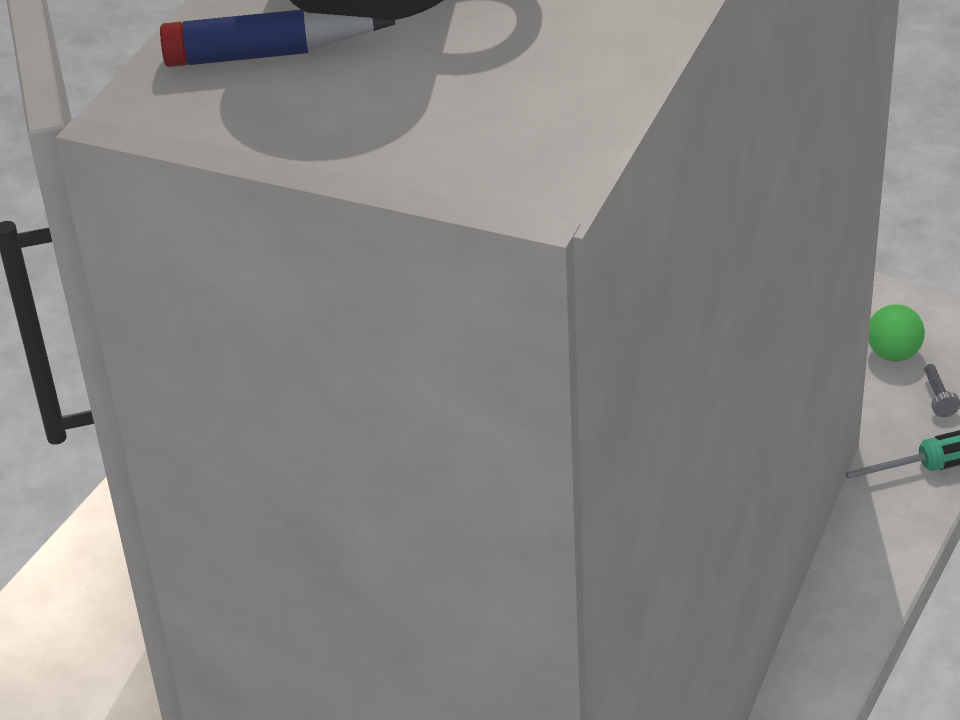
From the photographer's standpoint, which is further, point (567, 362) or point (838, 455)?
point (838, 455)

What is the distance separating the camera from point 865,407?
4.878 feet

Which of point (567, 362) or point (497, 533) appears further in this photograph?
point (497, 533)

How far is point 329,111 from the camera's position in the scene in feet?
2.69

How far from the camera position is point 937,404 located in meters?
1.47

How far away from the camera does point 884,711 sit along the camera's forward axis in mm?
2346

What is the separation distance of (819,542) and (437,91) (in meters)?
0.65

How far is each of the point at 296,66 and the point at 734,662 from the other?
0.51 m

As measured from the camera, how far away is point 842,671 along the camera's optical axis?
1313mm

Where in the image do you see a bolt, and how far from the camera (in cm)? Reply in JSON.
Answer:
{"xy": [942, 398], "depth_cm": 146.4}

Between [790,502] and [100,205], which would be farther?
[790,502]

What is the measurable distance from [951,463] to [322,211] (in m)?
0.75

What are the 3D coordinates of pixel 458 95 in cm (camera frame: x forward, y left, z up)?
(82.4, 0.8, 10.1)

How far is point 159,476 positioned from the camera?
926mm

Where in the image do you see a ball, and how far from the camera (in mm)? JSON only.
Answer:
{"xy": [896, 332], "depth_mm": 1493}

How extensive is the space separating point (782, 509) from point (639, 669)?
0.28 meters

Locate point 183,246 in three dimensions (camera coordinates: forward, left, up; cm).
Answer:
(82.7, 11.3, 4.3)

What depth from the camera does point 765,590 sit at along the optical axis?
1248mm

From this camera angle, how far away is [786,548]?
4.207ft
